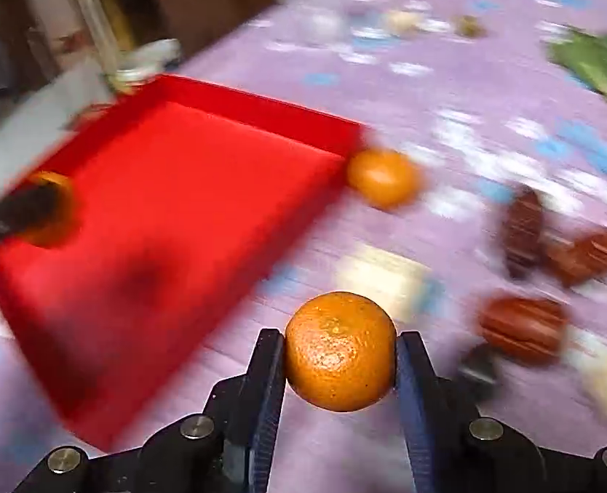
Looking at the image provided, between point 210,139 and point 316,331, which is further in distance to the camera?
point 210,139

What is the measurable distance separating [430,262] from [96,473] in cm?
19.0

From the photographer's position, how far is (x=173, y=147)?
34.5 cm

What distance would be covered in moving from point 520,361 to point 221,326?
144 mm

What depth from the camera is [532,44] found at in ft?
1.163

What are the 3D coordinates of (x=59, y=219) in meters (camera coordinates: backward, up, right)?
(-0.173, 0.010, -0.106)

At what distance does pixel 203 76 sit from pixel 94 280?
26.8cm

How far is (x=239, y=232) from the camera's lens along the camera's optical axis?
26.8 centimetres

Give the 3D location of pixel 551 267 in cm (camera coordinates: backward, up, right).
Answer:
(-18.6, -1.1, 11.5)

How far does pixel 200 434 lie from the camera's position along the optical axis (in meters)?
0.078

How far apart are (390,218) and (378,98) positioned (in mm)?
136

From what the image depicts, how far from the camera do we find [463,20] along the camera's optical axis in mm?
378

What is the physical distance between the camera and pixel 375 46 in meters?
0.406

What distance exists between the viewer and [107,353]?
0.229m

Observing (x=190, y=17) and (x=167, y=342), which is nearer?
(x=167, y=342)

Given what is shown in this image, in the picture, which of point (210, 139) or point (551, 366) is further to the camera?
point (210, 139)

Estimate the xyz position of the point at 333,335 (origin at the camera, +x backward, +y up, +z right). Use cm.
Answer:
(-10.9, -2.2, 0.7)

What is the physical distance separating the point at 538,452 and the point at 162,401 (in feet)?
0.598

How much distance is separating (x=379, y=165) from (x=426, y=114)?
97 mm

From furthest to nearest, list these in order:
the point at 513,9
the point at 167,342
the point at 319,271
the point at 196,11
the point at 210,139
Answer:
the point at 196,11 > the point at 513,9 > the point at 210,139 > the point at 319,271 > the point at 167,342

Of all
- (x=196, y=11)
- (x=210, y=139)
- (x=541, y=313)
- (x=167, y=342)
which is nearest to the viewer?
(x=541, y=313)

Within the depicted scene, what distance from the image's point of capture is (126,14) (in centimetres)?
184.4

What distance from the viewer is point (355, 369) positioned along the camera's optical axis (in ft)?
0.346
